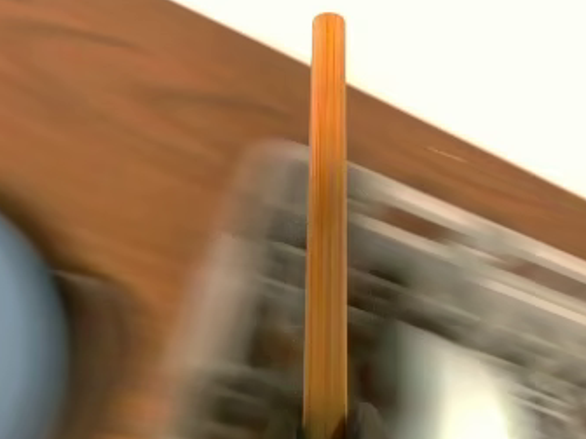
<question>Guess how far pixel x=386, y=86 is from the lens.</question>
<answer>48.5 cm</answer>
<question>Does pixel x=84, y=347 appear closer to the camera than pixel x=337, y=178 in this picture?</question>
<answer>no</answer>
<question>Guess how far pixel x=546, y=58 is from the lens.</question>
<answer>43.2 cm</answer>
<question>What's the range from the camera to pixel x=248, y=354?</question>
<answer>33.6 cm</answer>
